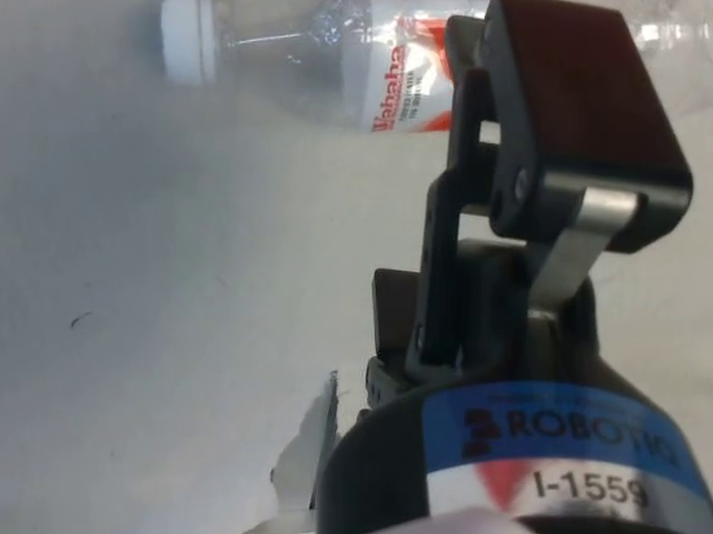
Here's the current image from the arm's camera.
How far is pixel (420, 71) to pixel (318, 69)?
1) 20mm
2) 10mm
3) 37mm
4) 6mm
3
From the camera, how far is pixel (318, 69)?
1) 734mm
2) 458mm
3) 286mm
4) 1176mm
3
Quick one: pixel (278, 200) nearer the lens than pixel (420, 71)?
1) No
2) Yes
1
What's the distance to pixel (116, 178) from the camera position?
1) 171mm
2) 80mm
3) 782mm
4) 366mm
4
